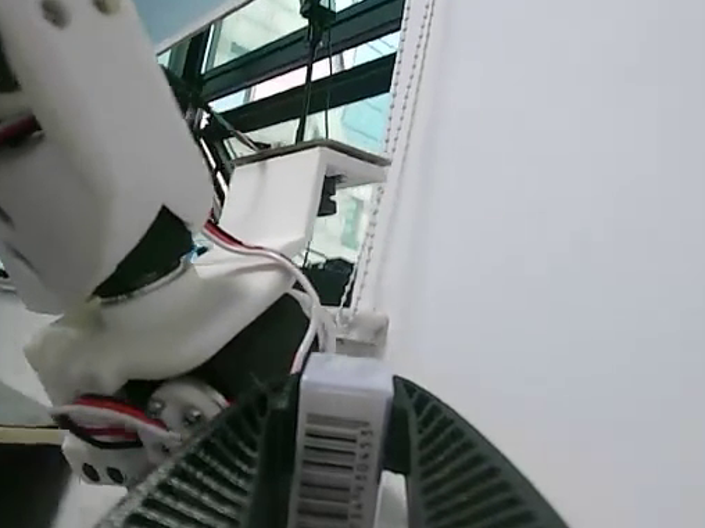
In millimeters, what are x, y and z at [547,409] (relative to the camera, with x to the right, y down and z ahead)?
(149, 111, 472)

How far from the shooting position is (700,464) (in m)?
0.394

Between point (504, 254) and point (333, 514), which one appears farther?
point (504, 254)

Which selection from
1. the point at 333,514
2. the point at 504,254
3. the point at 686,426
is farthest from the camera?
the point at 504,254

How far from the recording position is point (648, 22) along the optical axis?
0.487 metres

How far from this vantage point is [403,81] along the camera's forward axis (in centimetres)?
67.4

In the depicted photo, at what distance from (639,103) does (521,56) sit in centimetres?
13.3

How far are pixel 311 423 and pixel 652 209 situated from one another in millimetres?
409

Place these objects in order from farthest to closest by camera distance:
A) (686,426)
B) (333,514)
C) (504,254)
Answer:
(504,254)
(686,426)
(333,514)

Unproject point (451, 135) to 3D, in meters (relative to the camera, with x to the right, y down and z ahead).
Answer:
(0.097, -0.126, 0.606)

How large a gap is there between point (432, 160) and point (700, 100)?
24.5cm

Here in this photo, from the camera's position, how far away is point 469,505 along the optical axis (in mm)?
89

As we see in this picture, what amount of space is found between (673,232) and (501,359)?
16.4cm

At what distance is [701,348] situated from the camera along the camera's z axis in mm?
405

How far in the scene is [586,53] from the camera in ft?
1.709

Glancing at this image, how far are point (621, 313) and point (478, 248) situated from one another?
143mm

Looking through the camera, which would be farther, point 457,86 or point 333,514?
point 457,86

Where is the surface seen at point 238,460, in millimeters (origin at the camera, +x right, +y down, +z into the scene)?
(-18, 31, 99)

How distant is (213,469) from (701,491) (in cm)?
39.9

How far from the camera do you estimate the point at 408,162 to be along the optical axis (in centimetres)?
63.9

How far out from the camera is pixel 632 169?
46.7 centimetres

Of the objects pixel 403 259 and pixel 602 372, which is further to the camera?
pixel 403 259

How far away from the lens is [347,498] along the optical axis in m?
0.119
